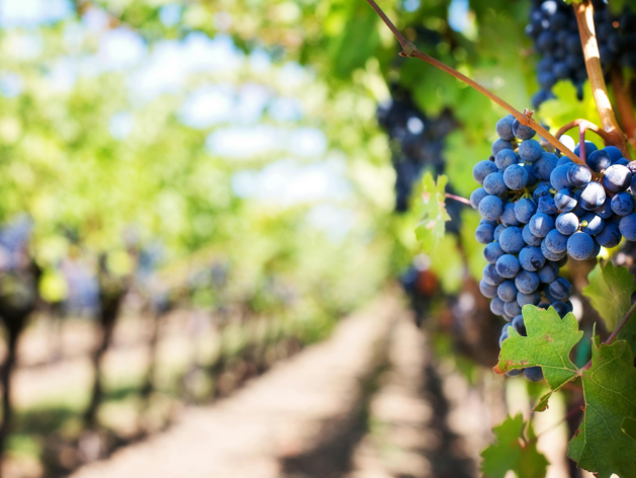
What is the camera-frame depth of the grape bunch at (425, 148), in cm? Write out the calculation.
Edge pixels: (393, 83), (457, 232)
Actual size across the line of sight ≈ 18.7 cm
Size in pixels = √((457 − 393)² + (232 − 83)²) = 162 px
Focal length ≈ 850 px
Depth = focal length × actual size ÷ size in pixels = 850 × 18.7 ÷ 162 = 98.1 cm
